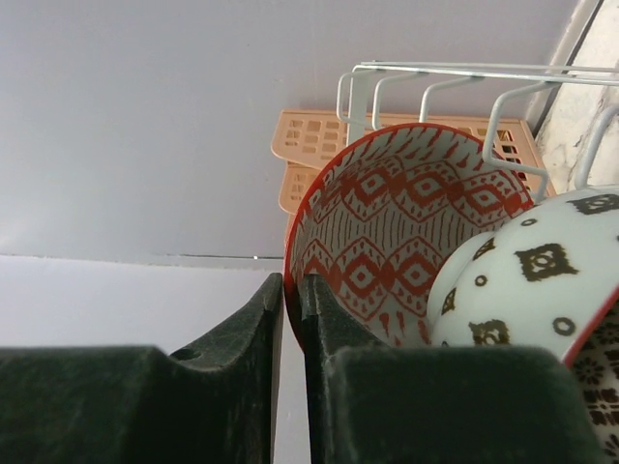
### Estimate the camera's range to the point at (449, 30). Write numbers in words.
fourteen inches

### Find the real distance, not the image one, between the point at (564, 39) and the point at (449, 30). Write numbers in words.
four inches

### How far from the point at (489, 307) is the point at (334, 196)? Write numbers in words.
four inches

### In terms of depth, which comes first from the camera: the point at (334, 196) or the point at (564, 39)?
the point at (334, 196)

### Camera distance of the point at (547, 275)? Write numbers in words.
three inches

